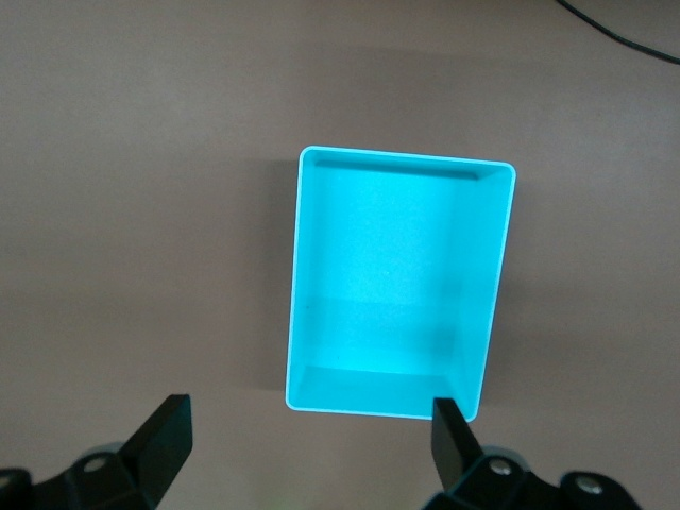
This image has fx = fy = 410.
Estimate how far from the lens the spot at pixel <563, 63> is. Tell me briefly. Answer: Estimated at 52.9 cm.
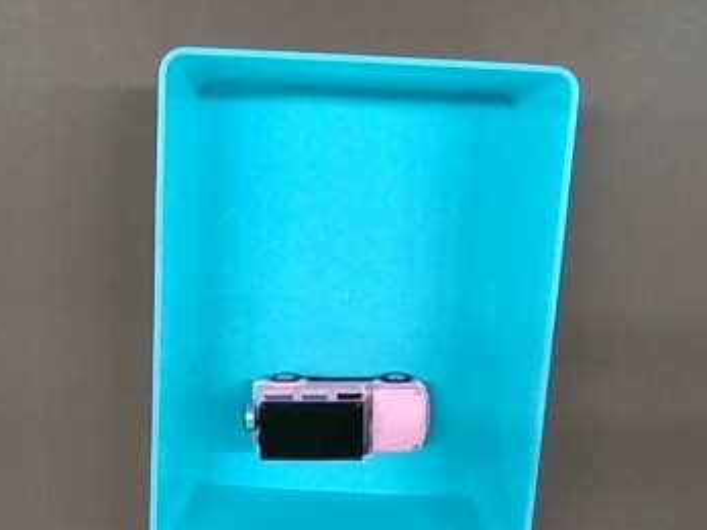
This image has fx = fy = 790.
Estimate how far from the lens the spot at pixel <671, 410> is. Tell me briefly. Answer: Estimated at 60.7 cm.
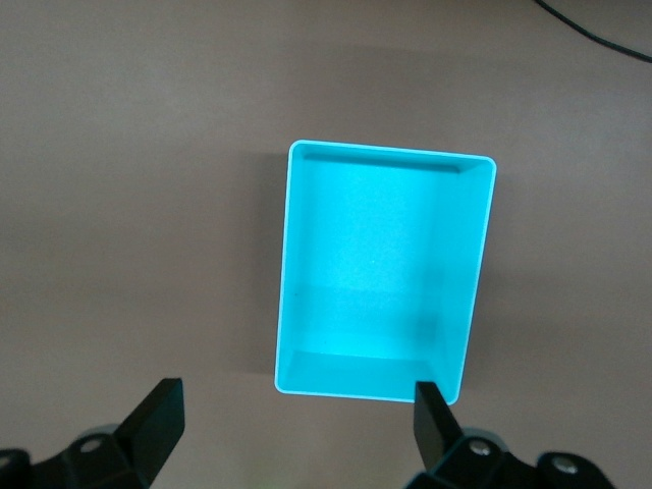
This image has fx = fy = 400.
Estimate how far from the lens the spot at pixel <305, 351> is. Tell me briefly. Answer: Estimated at 60.5 cm.
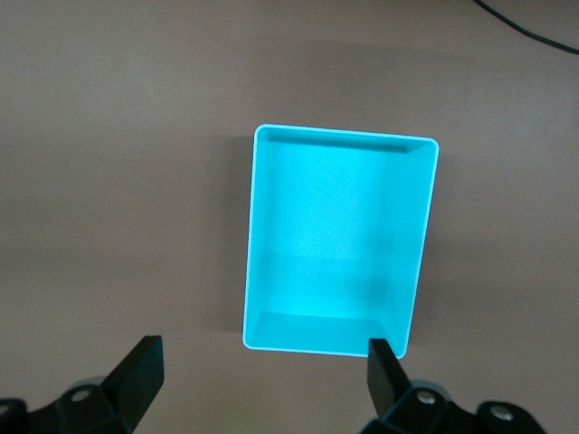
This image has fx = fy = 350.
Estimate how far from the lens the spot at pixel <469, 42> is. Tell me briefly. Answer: Estimated at 52.6 cm.
